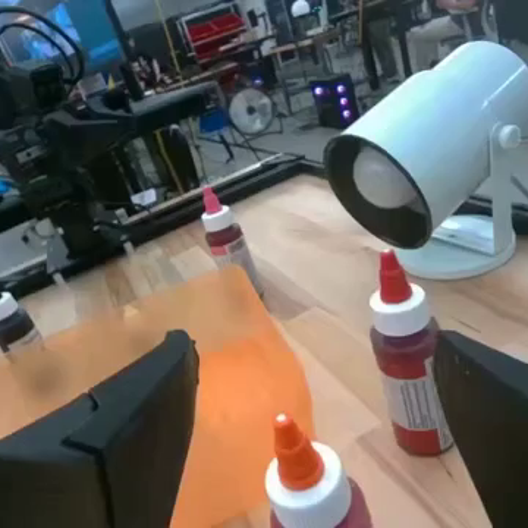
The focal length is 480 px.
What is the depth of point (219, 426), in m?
0.332
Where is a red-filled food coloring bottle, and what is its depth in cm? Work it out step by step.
Position in the image: (226, 241)
Endpoints: (209, 249), (242, 237)
Size in the image = √((242 - 209)² + (249 - 237)²) = 35 px
Real size ≈ 3.3 cm
Distance = focal length × real size / size in the image = 480 × 3.3 / 35 = 45.3 cm
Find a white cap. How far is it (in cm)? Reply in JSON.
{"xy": [0, 308], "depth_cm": 40.4}
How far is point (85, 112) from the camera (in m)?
0.545
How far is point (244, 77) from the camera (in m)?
4.094
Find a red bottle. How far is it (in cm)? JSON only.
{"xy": [405, 330], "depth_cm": 22.6}
